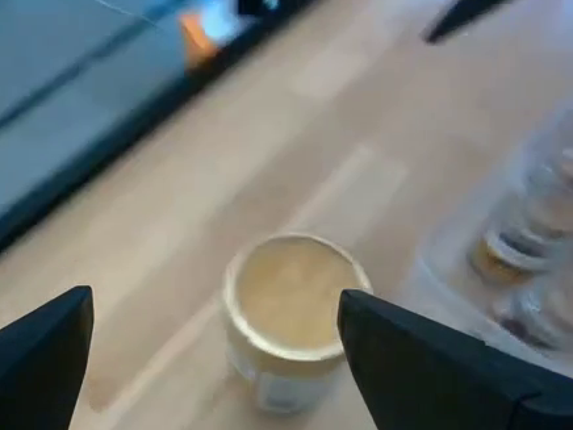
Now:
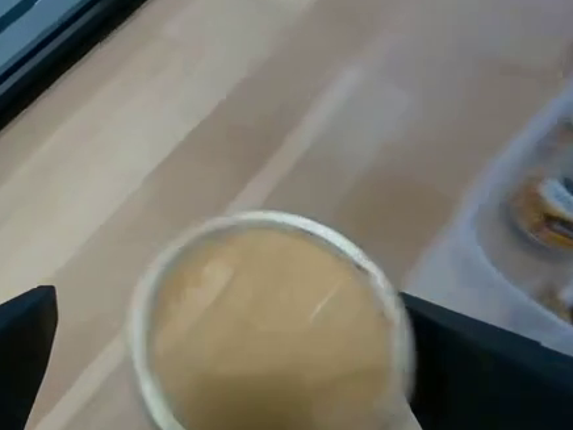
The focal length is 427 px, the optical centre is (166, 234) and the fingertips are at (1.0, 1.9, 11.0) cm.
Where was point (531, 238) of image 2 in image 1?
[485, 275]
